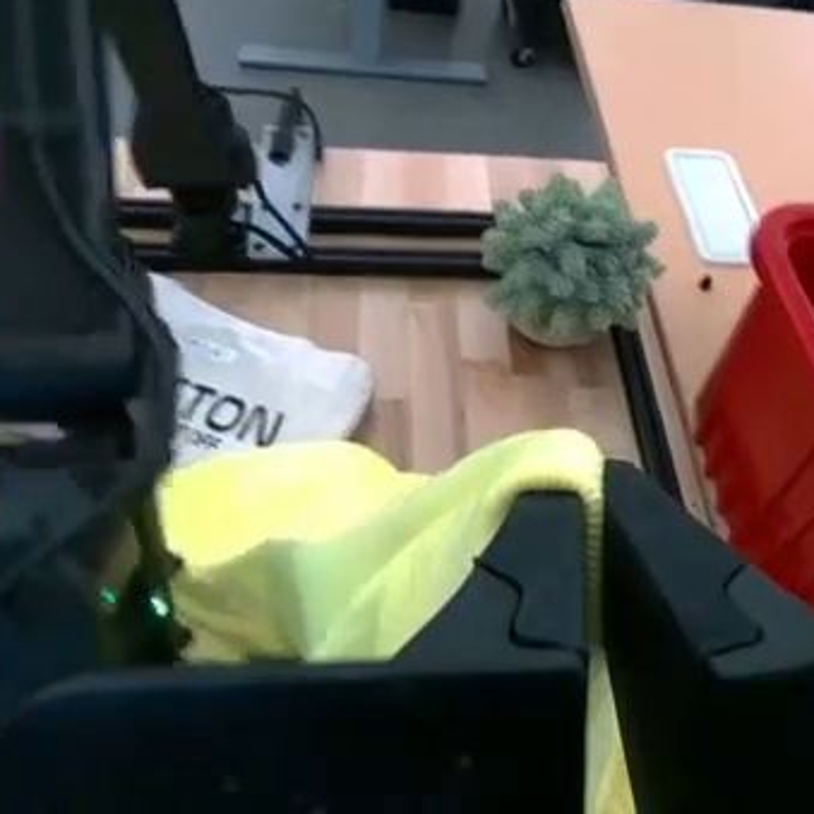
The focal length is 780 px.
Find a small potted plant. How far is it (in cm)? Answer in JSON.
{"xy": [570, 260], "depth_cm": 59.6}
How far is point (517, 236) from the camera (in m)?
0.622
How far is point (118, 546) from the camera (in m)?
0.295
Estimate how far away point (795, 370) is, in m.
0.478
